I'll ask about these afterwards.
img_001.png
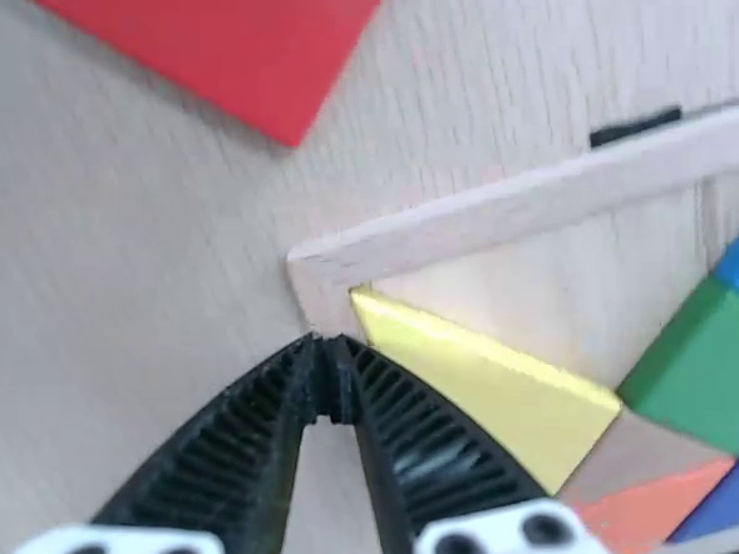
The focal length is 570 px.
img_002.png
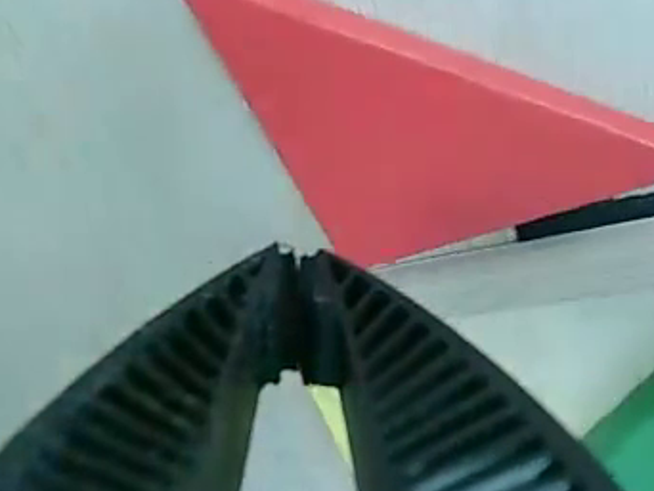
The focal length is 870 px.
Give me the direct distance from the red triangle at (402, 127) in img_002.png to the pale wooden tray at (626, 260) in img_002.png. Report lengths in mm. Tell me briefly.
54 mm
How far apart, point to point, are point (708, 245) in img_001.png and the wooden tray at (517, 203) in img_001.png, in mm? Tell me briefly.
45 mm
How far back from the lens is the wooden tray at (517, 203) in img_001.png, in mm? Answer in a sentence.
I'd say 119 mm.
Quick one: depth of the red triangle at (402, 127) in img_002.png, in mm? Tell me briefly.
155 mm or so.
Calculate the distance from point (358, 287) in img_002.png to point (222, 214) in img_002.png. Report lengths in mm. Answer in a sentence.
My estimate is 63 mm.
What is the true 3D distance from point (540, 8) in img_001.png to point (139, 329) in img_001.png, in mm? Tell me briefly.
Around 105 mm.
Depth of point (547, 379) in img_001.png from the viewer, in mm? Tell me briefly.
Maybe 127 mm.
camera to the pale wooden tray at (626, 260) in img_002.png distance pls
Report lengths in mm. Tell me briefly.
About 171 mm from the camera.
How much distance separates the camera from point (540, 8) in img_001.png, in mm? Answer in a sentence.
It's 107 mm away.
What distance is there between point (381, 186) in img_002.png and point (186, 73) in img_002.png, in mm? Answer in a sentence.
It's about 42 mm.
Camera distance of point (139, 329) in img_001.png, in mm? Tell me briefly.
127 mm or so.
